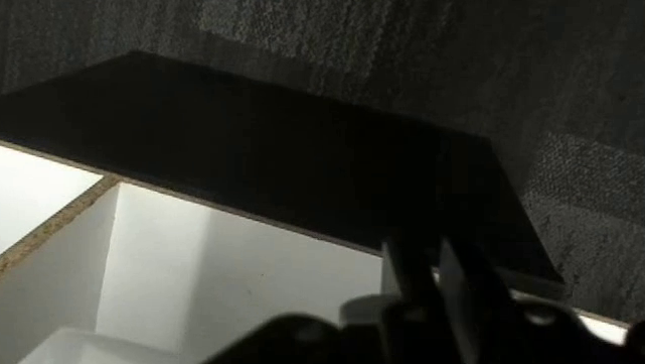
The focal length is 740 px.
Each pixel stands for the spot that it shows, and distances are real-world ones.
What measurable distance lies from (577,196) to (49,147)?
733 mm

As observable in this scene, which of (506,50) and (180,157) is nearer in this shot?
(180,157)

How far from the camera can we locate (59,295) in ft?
1.57

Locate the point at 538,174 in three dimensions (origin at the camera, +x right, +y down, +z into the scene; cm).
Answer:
(29.7, -0.8, 103.5)

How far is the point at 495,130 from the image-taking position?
3.356 ft

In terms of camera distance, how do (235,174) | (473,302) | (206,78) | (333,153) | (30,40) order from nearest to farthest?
(473,302) < (235,174) < (333,153) < (206,78) < (30,40)

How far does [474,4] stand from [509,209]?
0.36 metres

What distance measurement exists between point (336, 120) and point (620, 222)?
0.44 meters

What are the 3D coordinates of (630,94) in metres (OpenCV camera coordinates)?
(0.400, -0.112, 0.995)

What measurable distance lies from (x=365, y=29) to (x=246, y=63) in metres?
0.17

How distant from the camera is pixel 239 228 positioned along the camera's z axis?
0.56m

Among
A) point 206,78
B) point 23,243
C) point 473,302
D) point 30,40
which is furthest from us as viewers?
point 30,40

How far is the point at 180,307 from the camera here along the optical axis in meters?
0.58

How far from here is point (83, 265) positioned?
0.51 metres

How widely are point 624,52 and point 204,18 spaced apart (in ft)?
1.80

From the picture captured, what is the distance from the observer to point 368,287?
557 mm

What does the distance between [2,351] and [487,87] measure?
75.8 cm

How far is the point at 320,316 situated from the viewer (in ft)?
1.86

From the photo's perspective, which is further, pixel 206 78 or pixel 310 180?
pixel 206 78

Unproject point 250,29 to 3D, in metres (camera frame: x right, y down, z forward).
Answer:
(-0.098, -0.203, 1.015)

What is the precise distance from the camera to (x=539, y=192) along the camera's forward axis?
104.3 centimetres

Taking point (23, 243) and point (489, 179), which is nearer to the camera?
point (23, 243)

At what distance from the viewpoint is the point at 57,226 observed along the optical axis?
450mm
